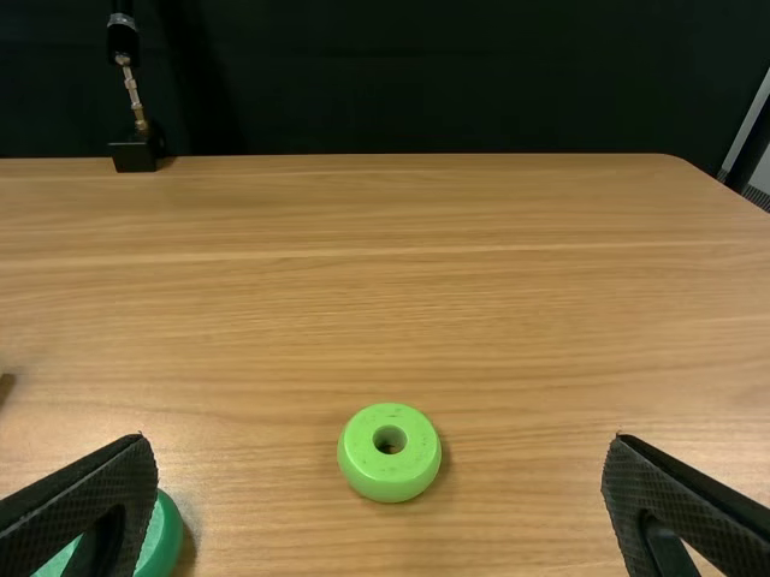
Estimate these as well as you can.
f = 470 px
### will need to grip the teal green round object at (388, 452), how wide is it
around 51 mm

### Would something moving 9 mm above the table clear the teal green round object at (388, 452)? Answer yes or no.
no

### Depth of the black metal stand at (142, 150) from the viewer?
around 534 mm

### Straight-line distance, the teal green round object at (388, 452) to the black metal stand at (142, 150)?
around 469 mm

